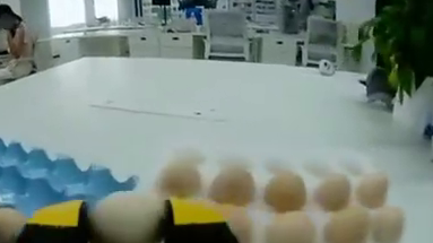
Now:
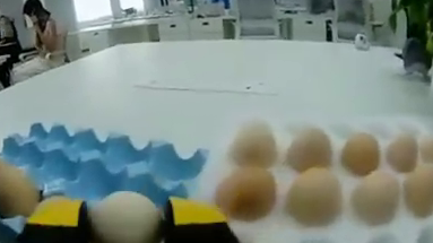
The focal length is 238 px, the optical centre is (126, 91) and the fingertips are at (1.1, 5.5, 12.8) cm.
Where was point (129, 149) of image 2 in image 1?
[74, 170]
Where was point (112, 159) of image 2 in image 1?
[57, 179]
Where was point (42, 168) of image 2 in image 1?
out of view
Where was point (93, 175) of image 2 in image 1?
[40, 192]
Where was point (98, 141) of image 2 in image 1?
[49, 160]
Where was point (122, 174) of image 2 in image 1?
[63, 193]
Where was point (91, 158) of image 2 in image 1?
[39, 177]
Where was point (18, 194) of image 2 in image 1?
out of view
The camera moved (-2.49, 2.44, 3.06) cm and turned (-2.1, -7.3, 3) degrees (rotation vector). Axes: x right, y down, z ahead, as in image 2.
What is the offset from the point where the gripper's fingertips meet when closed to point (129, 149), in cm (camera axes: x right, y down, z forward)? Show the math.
Same point in image 1: (74, 170)
Lens distortion: too large to triangulate
Depth by eye ≈ 23.3 cm
Right of the camera = (x - centre x) · depth / focal length = (129 - 126) · 23.3 / 238 = 0.3 cm
Down from the camera = (y - centre y) · depth / focal length = (149 - 91) · 23.3 / 238 = 5.7 cm
From the fingertips = (right, down, depth) - fingertips = (0.3, 5.7, 23.3) - (1.1, 5.5, 12.8) = (-0.8, 0.2, 10.5) cm
Would closing now pinch that exact spot? no
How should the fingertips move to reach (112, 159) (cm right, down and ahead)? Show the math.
Same point in image 1: (57, 179)
Lens distortion: too large to triangulate
Depth by eye ≈ 22.0 cm
Right of the camera ≈ -1.3 cm
Down from the camera ≈ 6.5 cm
From the fingertips = (right, down, depth) - fingertips = (-1.3, 6.5, 22.0) - (1.1, 5.5, 12.8) = (-2.4, 1.0, 9.2) cm
Would closing now pinch that exact spot? no
